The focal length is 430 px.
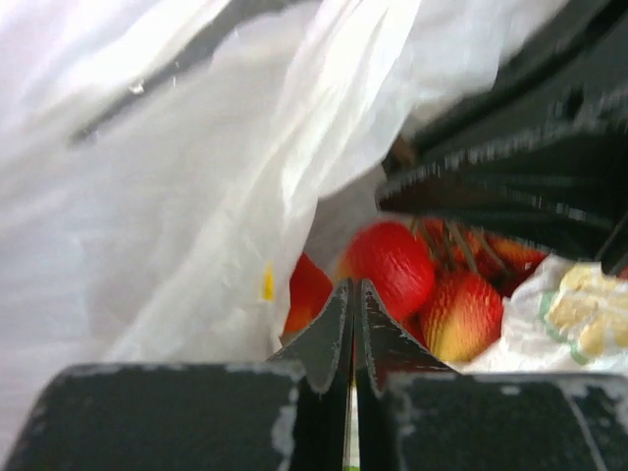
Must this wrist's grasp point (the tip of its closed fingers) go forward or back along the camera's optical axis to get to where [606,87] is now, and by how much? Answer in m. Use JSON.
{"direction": "back", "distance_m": 0.061}

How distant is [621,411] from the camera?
0.094ft

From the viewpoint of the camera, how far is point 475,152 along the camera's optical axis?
0.122 meters

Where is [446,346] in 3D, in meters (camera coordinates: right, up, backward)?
(0.052, -0.043, -0.161)

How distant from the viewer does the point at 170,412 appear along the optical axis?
32 mm

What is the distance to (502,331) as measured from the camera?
16.6 cm

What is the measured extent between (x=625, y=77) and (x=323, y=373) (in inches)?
3.46

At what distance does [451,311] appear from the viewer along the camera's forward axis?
0.162m

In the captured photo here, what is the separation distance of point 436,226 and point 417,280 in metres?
0.034

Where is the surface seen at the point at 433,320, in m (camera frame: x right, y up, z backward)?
(0.047, -0.033, -0.163)

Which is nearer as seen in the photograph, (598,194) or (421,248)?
(598,194)

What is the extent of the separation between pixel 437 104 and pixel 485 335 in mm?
91

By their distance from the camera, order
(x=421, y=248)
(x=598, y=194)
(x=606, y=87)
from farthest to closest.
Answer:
(x=421, y=248), (x=598, y=194), (x=606, y=87)

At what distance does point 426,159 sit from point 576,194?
48 millimetres

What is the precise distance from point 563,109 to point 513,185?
35 mm

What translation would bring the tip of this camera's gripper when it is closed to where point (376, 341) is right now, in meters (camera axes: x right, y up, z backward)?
(-0.001, -0.004, 0.059)

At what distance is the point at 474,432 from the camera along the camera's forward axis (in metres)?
0.029

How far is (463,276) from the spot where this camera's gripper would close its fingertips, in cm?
5.1

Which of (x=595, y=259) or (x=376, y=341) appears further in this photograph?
(x=595, y=259)

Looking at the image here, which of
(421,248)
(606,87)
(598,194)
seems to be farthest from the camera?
(421,248)

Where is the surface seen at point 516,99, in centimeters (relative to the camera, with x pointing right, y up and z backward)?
(5.7, 3.9, -11.5)

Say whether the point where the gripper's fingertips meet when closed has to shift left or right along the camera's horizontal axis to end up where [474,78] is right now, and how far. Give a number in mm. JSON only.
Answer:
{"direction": "right", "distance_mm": 36}

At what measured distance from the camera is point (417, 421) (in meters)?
0.030

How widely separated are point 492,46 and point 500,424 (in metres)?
0.129

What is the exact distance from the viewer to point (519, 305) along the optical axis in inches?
6.66

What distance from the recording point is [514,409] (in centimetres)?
3.0
